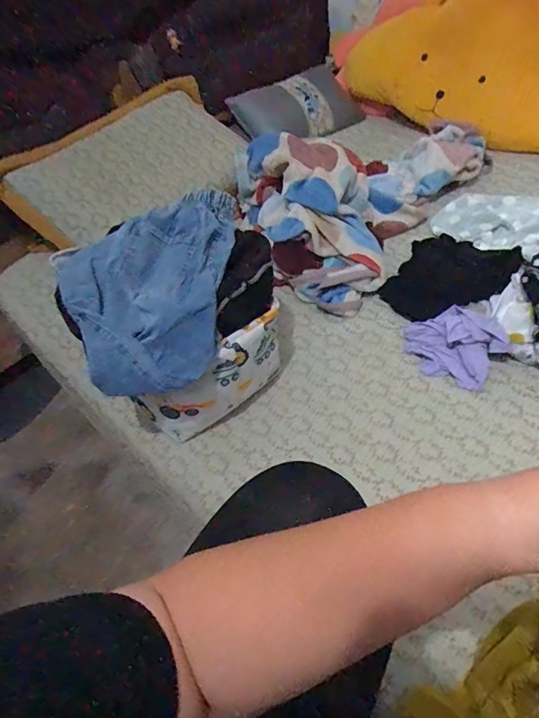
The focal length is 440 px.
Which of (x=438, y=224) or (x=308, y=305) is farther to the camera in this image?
(x=438, y=224)

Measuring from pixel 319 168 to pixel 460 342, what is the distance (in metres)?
0.536

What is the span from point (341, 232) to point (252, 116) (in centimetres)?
71.5

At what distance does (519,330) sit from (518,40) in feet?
3.537

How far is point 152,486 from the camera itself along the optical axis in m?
0.847

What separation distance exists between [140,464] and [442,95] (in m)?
1.473

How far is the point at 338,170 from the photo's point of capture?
1.107 meters

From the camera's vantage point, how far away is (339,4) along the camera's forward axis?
72.34 inches

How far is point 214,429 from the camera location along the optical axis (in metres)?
0.861

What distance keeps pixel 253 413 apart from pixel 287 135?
2.310ft

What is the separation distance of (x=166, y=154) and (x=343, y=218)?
547 mm

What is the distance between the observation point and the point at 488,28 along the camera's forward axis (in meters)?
1.358

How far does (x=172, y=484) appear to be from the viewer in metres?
0.839

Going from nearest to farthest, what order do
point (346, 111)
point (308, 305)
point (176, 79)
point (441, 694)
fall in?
point (441, 694) → point (308, 305) → point (176, 79) → point (346, 111)

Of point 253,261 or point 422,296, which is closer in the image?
point 253,261

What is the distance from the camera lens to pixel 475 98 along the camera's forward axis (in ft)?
4.627

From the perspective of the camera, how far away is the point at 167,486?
33.04 inches

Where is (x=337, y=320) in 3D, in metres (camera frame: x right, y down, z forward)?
(0.160, -0.092, 1.039)

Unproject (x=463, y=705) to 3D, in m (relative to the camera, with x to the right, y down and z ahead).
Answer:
(0.251, 0.448, 0.567)

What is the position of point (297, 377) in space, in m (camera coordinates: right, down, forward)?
(0.061, 0.040, 0.947)

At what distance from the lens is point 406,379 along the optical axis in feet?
2.979

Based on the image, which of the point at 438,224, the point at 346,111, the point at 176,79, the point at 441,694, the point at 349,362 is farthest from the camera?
the point at 346,111

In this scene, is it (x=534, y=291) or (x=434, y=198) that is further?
(x=434, y=198)
